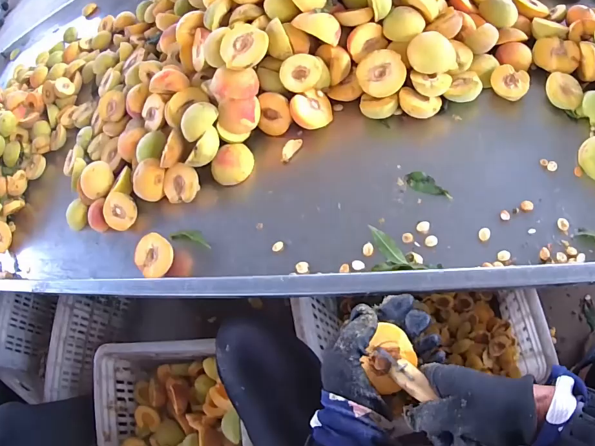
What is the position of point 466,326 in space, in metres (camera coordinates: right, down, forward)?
(0.298, 0.187, 0.648)

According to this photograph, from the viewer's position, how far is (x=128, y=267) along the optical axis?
23.04 inches

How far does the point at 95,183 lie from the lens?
24.37 inches

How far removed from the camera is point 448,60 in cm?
49.0

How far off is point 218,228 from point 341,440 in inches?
13.33

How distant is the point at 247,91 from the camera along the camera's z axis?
536 mm

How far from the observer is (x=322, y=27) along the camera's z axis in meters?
0.498

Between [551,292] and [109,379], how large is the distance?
944 millimetres

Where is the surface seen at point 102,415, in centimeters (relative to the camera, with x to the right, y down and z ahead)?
(-40.6, 34.5, 64.0)

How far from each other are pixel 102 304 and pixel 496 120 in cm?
96.1

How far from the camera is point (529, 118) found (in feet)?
1.596

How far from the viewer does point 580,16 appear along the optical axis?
465 mm

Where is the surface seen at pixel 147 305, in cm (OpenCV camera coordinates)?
(-39.3, 19.5, 95.0)

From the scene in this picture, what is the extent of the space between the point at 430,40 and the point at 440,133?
0.136 metres

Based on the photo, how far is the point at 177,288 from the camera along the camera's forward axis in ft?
1.579

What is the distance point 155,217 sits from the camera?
613 mm
